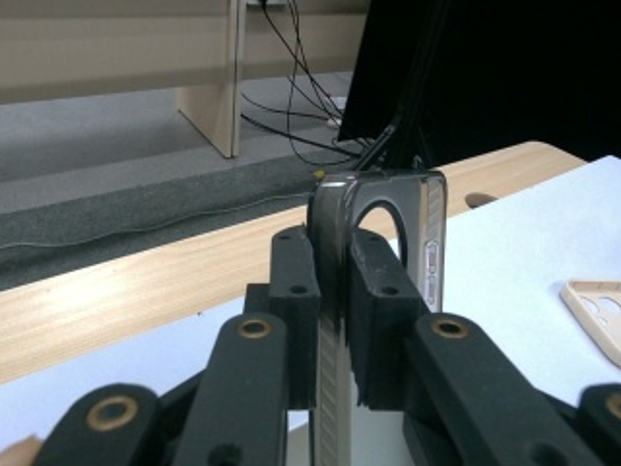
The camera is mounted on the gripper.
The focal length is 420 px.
I need the actual distance from pixel 332,26 to the grey case at 424,224, not the on-screen one. Measure in feet. Format: JSON

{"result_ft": 5.5}

What's the camera's distance to the grey case at 424,224 in feet? Format: JSON

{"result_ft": 0.4}

Work out how far pixel 274,109 is from the camera's viewpoint. Measure in feet. Format: JSON

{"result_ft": 6.9}

Find which of pixel 519,290 and pixel 363,290 lies farther from the camera. Format: JSON

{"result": "pixel 519,290"}

How far away from the viewer does pixel 241,218 sit in feet? Format: JSON

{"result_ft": 4.8}

In this picture, how far from the camera is pixel 332,26 in feet? Format: JSON

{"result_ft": 5.3}

